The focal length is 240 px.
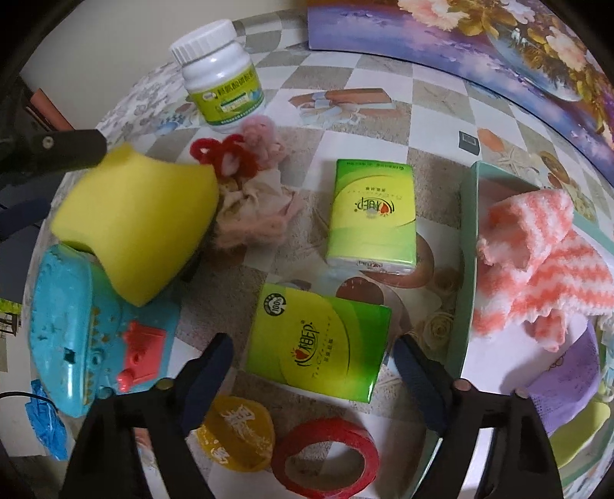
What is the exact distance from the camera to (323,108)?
0.565 ft

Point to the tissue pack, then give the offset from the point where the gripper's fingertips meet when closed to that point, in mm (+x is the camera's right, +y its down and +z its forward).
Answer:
(319,346), offset (3, -1, -21)

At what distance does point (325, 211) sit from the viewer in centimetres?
14.5

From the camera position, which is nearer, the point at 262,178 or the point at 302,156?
the point at 262,178

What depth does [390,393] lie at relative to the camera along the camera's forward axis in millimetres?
112

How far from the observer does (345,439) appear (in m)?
0.095

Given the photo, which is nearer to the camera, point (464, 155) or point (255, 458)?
point (255, 458)

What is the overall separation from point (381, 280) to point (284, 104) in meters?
0.181

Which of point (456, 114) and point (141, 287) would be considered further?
point (456, 114)

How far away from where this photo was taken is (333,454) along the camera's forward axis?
106 mm

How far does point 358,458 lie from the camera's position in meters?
0.103

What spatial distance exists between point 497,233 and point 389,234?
0.056 meters

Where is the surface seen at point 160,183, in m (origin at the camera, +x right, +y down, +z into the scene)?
(-0.071, -0.041, 0.088)

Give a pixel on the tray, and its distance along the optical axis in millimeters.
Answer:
[466, 230], 115 millimeters

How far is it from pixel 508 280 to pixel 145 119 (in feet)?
1.404

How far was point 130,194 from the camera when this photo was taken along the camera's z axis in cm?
7.8

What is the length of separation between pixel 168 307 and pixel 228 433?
83 mm

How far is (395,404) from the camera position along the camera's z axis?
0.110m

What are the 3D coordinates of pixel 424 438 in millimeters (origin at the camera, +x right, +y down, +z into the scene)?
(66, 98, 100)
